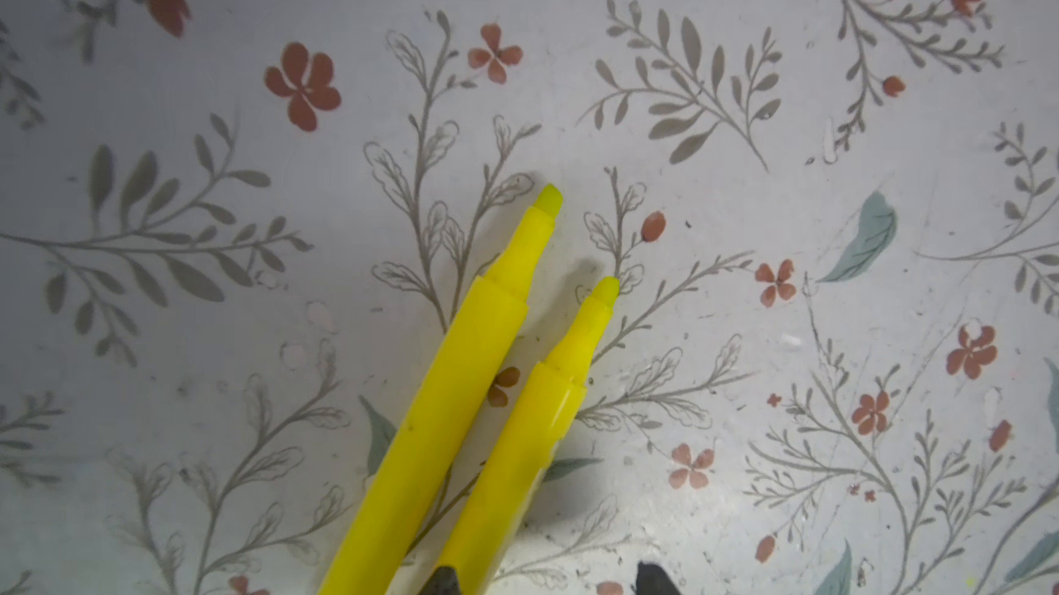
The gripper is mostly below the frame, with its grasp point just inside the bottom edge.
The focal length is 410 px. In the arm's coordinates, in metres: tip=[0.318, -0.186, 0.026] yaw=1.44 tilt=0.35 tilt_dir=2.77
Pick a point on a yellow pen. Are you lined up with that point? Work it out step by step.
Yellow pen: at (483, 332)
Going straight down, the gripper lands at: (554, 543)
Error right in the picture ≈ -0.016 m
Error up in the picture ≈ 0.054 m
Picture right, in the arm's axes = (cos(yaw), sin(yaw)) = (cos(1.44), sin(1.44)) = (0.130, 0.991)
Picture up, in the arm's axes = (-sin(yaw), cos(yaw)) = (-0.991, 0.130)
Move = error right × picture right + error up × picture up = -0.016 × (0.130, 0.991) + 0.054 × (-0.991, 0.130) = (-0.056, -0.009) m
Goal = tip + move = (0.318, -0.186) + (-0.056, -0.009) = (0.262, -0.195) m
Length of the move = √((-0.056)² + (-0.009)²) = 0.057 m
Lined up (within 0.02 m)? 0.057 ≥ 0.02, so no
